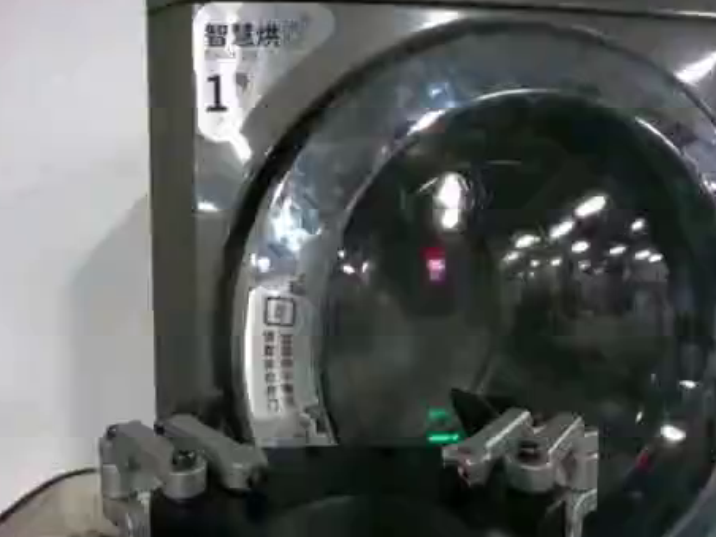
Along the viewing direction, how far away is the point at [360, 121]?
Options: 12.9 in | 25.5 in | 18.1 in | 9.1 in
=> 18.1 in
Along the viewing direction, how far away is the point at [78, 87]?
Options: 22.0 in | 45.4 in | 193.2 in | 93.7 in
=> 45.4 in
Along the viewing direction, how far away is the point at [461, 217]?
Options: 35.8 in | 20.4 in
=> 20.4 in
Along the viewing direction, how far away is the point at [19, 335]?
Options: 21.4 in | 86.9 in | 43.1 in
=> 43.1 in
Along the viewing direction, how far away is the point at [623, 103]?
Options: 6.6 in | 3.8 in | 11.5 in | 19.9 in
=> 19.9 in
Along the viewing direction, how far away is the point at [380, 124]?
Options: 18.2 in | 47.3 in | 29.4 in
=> 18.2 in
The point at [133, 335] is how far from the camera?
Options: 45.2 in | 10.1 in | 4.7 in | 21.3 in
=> 45.2 in
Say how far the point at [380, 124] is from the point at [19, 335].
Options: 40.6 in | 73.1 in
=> 40.6 in
